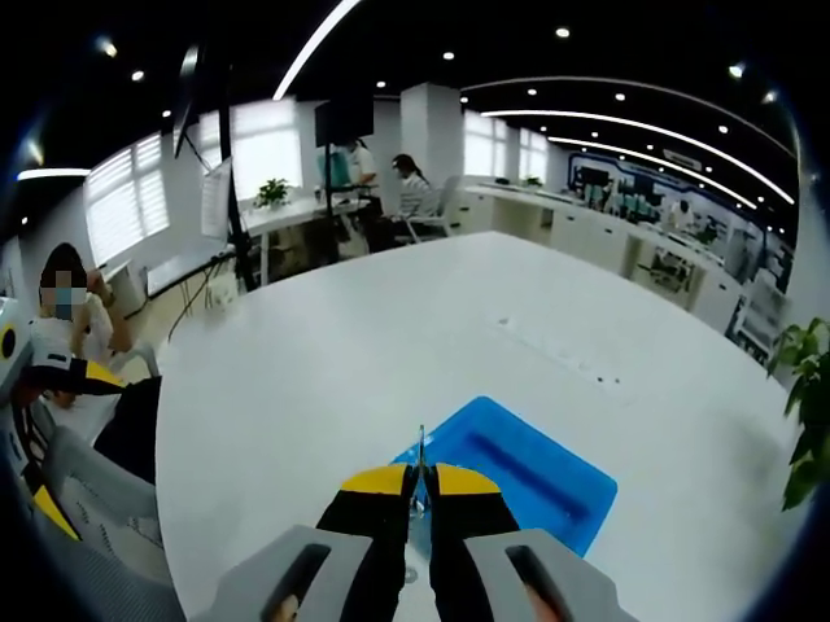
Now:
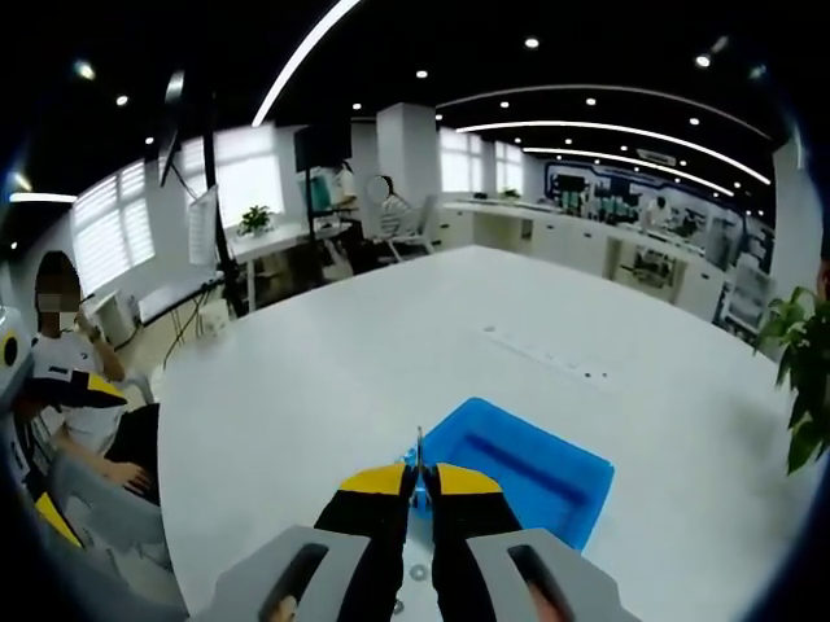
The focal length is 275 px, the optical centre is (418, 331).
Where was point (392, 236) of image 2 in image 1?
[411, 215]
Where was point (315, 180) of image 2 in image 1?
[335, 156]
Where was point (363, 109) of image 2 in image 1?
[387, 87]
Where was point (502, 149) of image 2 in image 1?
[527, 136]
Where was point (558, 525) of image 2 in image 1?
[557, 533]
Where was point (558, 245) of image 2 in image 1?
[577, 238]
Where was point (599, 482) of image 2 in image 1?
[601, 498]
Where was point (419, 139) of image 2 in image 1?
[443, 120]
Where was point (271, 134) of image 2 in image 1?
[292, 108]
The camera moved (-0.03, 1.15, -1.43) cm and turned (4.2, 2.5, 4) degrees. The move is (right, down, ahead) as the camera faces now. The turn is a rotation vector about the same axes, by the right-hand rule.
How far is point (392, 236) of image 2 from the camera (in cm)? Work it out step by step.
Same point in image 1: (411, 215)
Lens distortion: too large to triangulate
Depth ≈ 219.0 cm
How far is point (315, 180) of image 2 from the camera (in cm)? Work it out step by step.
Same point in image 1: (335, 156)
Lens distortion: too large to triangulate
Depth ≈ 149.5 cm
